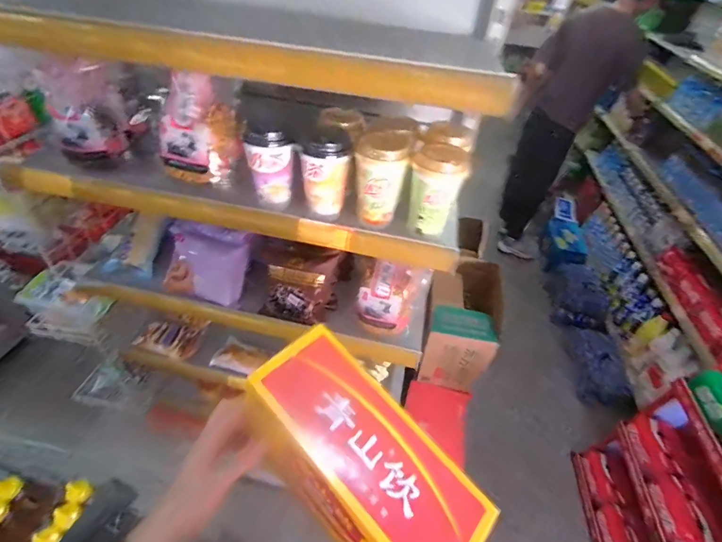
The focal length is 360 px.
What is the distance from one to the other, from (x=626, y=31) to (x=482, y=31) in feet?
6.679

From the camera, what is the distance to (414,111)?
66.9 centimetres

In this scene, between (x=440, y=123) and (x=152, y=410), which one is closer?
(x=440, y=123)

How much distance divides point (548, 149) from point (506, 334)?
1211mm

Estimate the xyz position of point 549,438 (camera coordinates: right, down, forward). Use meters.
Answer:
(0.953, 0.846, 1.809)

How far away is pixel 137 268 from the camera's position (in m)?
0.842

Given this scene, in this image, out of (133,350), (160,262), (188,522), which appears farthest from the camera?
(133,350)

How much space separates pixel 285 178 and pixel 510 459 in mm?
2015

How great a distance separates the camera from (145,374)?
1.230 metres

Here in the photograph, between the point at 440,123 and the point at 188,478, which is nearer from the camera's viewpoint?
the point at 188,478

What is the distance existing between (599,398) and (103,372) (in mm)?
2044

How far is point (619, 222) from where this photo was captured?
2174 millimetres

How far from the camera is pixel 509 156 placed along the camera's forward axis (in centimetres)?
246.6

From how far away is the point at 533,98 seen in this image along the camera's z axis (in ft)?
7.435

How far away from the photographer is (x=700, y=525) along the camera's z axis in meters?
1.038

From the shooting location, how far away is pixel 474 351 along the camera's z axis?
1052 millimetres

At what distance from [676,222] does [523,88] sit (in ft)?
3.873

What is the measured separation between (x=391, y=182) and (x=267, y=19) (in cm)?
42.5

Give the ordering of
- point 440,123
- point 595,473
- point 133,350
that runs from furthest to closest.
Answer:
point 595,473
point 133,350
point 440,123

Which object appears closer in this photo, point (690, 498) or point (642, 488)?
point (690, 498)

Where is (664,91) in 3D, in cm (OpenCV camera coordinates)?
(166.2, -98.4, 196.6)

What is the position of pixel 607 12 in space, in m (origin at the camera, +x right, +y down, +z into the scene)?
(1.327, -1.391, 1.931)

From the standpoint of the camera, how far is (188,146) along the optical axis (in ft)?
1.932
